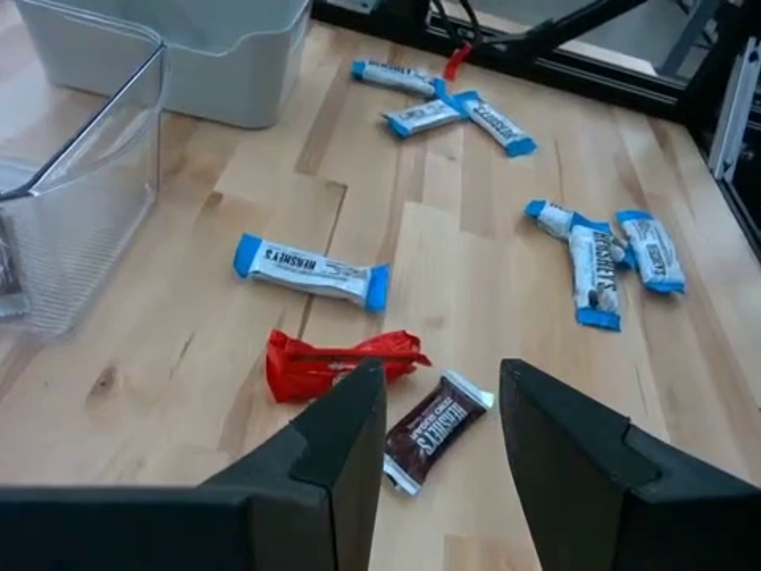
[request] Sweeping your eyes across the image from left to right, which do you reach first, the brown candy at pixel (436, 421) or the red candy at pixel (306, 367)?
[reply] the red candy
[request] From the camera, which is not to the right of the other, the brown candy at pixel (436, 421) or the red candy at pixel (306, 367)?
[reply] the red candy
